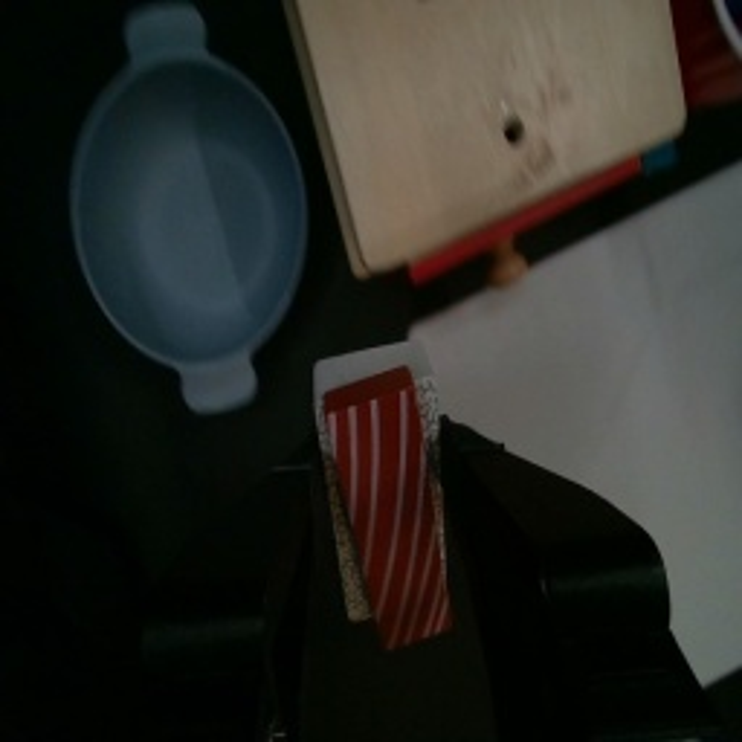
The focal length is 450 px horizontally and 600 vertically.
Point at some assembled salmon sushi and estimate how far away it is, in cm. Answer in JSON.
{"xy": [381, 517], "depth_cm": 12.7}
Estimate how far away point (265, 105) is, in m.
0.235
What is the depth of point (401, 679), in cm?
32.5
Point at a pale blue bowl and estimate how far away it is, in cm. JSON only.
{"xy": [189, 204], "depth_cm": 26.3}
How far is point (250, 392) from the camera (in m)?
0.228
